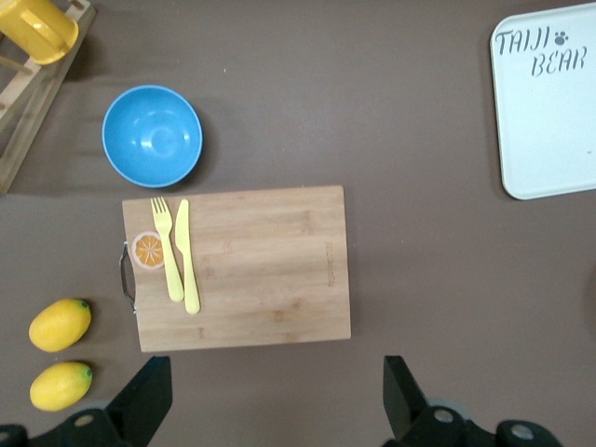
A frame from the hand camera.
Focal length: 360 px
Does the width of the smooth blue bowl exceed 9 inches? True or false?
false
Quick check: how far is the cutting board at 270,250 from the yellow plastic fork at 162,218? [inches] Round it.
around 7 inches
Depth reading at the smooth blue bowl? [inches] Round it.
around 20 inches
What distance separates the yellow plastic fork from the camera? [inches] Round it.
around 21 inches
what is distance of the cutting board to the camera
[inches] Round it.
around 21 inches
